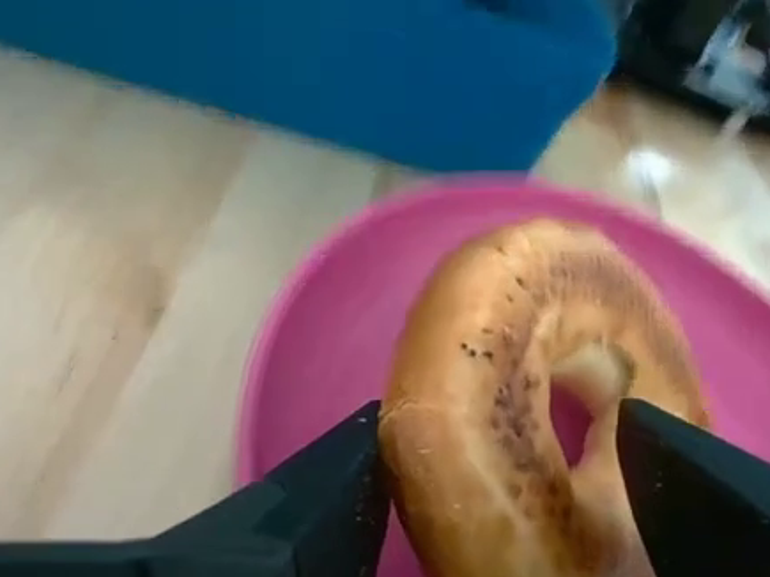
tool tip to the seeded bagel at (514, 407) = 0.014 meters
